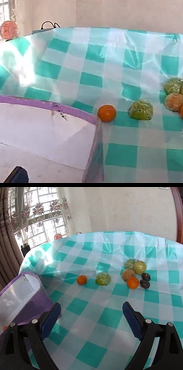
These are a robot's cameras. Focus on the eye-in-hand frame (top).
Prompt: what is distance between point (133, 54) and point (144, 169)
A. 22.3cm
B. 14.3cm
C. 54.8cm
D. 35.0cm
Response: D

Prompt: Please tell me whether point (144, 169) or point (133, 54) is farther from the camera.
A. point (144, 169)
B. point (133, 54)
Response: B

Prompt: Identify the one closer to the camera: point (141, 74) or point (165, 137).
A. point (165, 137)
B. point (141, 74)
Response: A

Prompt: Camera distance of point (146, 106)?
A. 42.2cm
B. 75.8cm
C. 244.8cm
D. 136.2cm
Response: A

